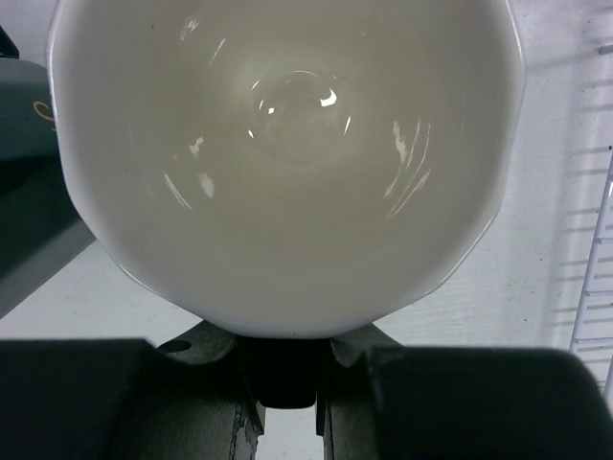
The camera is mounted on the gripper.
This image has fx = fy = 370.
- point <208, 249> depth estimate (cm): 9
- range point <440, 290> to point <58, 62> (cm): 19
- point <501, 338> camera distance (cm): 22
- point <564, 429> z distance from camera (cm): 3
- line length point <501, 338> to point <208, 249> (cm): 20
- point <67, 88> distance from lens (cm): 7
- measured depth of point <560, 79> (cm): 17
- spatial distance point <67, 88> to point <560, 79> (cm): 19
